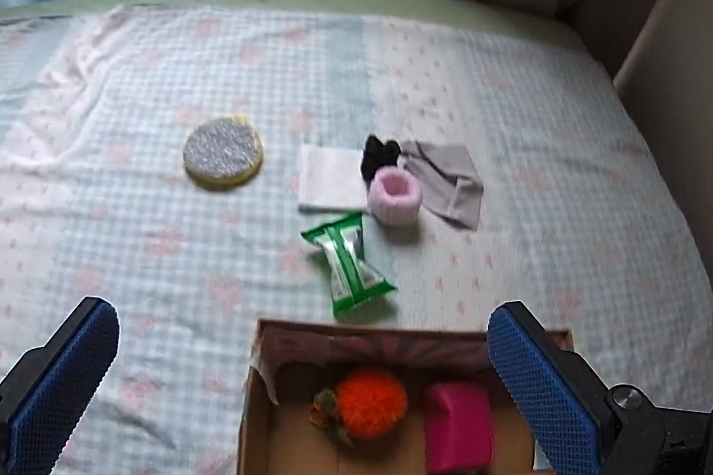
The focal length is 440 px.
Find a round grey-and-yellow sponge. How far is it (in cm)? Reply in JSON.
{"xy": [223, 153], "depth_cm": 58.0}
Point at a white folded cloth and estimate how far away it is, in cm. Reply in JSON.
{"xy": [329, 178], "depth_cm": 56.9}
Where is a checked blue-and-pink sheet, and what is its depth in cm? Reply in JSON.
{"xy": [17, 241], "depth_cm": 49.0}
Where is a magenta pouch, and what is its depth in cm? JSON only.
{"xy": [456, 430], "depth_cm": 35.0}
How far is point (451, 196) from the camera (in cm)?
56.2
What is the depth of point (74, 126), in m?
0.603
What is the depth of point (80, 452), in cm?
35.4
